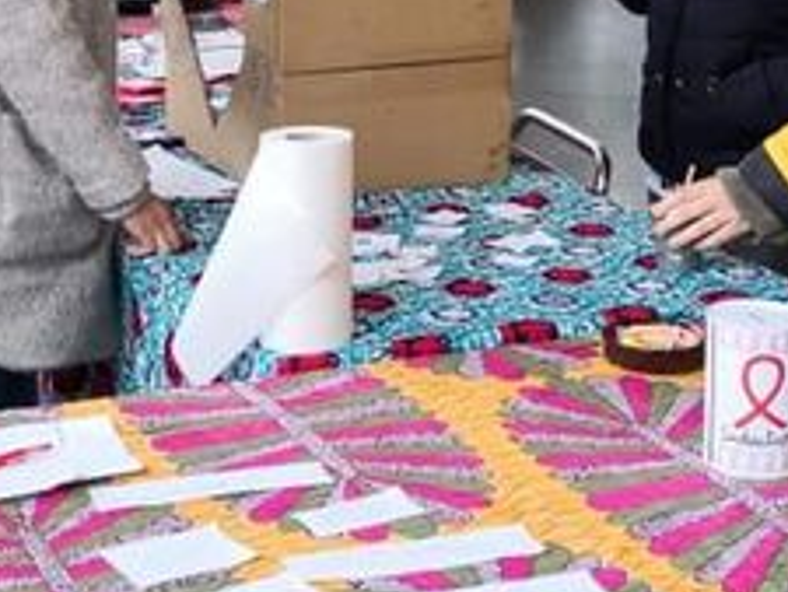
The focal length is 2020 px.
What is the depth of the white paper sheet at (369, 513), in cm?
145.5
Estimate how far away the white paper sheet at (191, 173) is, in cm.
273.4
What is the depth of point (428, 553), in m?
1.38
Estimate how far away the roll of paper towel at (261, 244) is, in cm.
197.5
